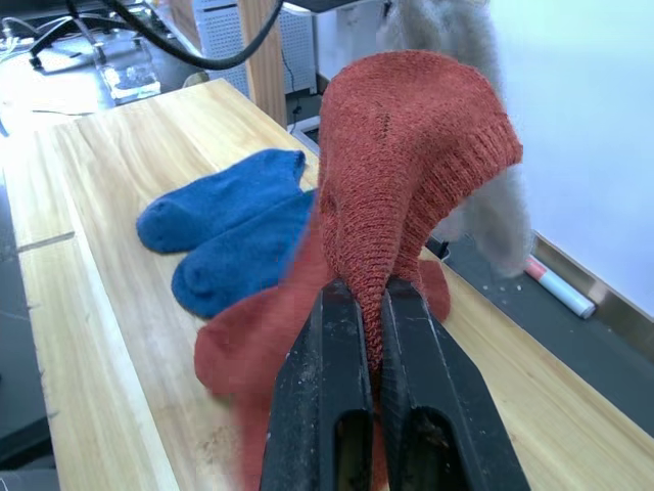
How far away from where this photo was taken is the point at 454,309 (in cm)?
29.9

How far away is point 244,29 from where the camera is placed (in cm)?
47.2

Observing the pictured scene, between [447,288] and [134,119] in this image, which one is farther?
[134,119]

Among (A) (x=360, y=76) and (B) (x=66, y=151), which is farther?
(B) (x=66, y=151)

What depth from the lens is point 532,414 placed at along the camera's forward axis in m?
0.241

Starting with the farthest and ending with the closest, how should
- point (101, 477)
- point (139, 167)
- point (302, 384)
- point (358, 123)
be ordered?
point (139, 167) > point (101, 477) > point (358, 123) > point (302, 384)

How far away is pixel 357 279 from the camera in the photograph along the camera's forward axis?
0.085 meters

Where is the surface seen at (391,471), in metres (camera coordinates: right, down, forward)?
(0.010, 0.037, 0.065)

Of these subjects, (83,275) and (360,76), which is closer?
(360,76)

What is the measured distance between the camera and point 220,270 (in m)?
0.308

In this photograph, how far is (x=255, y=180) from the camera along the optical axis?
399 mm

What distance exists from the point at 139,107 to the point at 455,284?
45.3cm

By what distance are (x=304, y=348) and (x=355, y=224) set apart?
3.3cm

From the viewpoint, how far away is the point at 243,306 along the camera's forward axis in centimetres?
28.2

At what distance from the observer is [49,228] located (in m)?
0.359

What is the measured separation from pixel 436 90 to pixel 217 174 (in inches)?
12.81

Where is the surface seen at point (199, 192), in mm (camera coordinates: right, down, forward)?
(-121, -48, 376)

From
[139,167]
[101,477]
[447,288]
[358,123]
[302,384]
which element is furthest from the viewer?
[139,167]

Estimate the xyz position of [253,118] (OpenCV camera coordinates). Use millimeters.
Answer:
(-92, -156, 495)

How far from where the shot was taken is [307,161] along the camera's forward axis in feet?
1.397

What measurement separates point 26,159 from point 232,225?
27.3cm

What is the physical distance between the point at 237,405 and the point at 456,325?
16.0cm

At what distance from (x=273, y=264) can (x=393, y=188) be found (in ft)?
0.771
